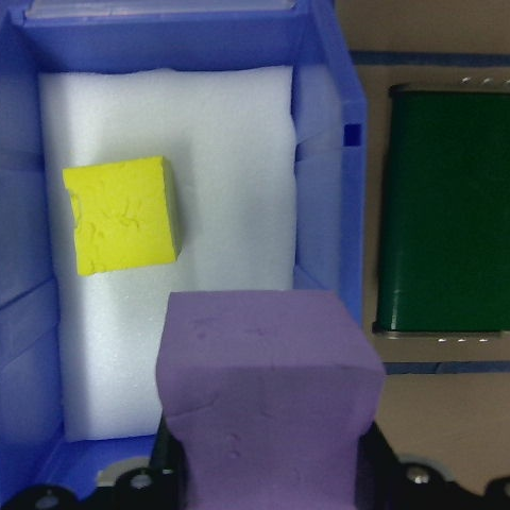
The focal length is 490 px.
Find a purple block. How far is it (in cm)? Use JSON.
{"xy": [267, 403], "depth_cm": 12.8}
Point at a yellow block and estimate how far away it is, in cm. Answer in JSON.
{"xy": [123, 214], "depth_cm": 28.8}
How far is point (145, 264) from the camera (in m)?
0.292
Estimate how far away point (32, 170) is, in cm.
31.9
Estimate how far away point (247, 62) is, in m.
0.331
